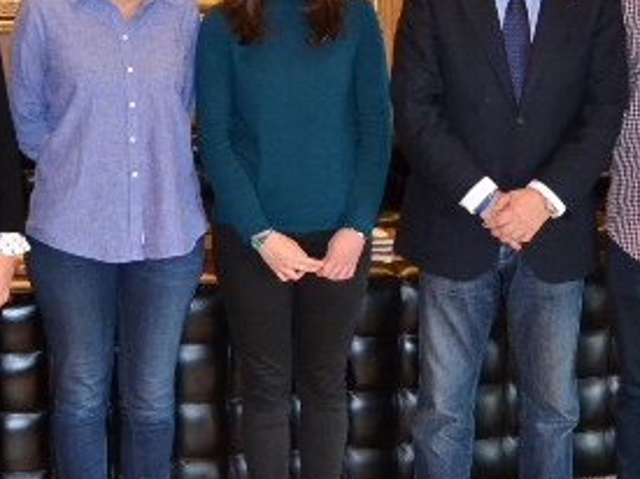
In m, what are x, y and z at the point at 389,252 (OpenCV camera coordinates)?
(0.19, 0.03, 4.03)

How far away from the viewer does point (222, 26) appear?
315 centimetres

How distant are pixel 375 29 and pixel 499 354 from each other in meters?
1.00

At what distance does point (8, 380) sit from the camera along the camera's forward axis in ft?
11.7

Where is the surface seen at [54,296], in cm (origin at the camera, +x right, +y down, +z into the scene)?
(-56, 12, 317)

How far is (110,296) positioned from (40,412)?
1.73ft

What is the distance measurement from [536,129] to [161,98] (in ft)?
2.62

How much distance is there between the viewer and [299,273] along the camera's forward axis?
10.4 feet

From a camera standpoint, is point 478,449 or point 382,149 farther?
point 478,449

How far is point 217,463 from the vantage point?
3.72 metres

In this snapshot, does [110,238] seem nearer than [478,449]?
Yes

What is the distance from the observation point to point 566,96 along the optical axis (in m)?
3.18

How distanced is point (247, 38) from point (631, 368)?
115 cm

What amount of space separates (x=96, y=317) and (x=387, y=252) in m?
1.06

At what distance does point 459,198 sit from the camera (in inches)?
124

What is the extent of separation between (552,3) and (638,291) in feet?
2.21

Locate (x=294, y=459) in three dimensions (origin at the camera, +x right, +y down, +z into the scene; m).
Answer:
(-0.06, 0.54, 3.70)

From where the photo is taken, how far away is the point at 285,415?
331cm

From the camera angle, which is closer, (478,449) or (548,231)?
(548,231)

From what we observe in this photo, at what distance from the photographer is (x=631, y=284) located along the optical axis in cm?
331

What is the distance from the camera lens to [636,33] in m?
3.24
